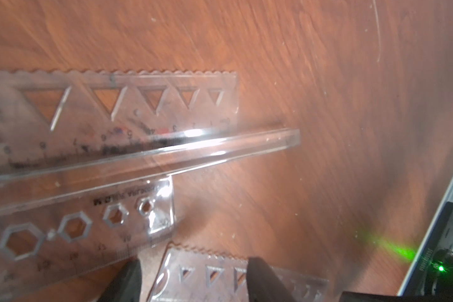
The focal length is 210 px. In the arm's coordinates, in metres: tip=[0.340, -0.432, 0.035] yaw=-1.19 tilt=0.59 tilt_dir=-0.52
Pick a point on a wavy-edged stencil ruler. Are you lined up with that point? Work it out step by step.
Wavy-edged stencil ruler: at (201, 280)
Spot straight below the gripper: (182, 244)
Gap right in the picture ~ 0.011 m
Gap up in the picture ~ -0.023 m
Picture right, in the arm's axes = (cos(yaw), sin(yaw)) = (cos(-1.19), sin(-1.19)) = (0.372, -0.928)
Picture up, in the arm's axes = (-sin(yaw), cos(yaw)) = (0.928, 0.372)
Move = gap right * picture right + gap up * picture up = 0.011 * (0.372, -0.928) + (-0.023) * (0.928, 0.372) = (-0.017, -0.019) m
Target = tip + move = (0.340, -0.432) + (-0.017, -0.019) = (0.323, -0.451) m
Length of the move = sqrt((-0.017)**2 + (-0.019)**2) = 0.025 m
Lined up (within 0.02 m)? 0.025 >= 0.02, so no
